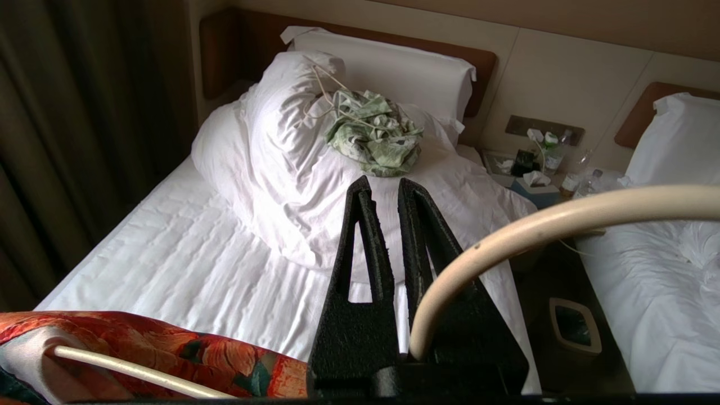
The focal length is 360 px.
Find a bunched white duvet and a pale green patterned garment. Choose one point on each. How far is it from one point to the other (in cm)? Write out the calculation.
Bunched white duvet: pixel (280, 168), depth ≈ 98.6 cm
Pale green patterned garment: pixel (374, 134), depth ≈ 94.9 cm
Gap in the image plane ≈ 26.5 cm
Depth gap = 98.6 - 94.9 = 3.7 cm
Distance = sqrt(gap in the image plane^2 + depth gap^2) = sqrt(26.5^2 + 3.7^2) = 26.8 cm
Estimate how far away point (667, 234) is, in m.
1.342
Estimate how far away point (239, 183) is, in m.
1.103
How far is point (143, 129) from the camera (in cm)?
185.9
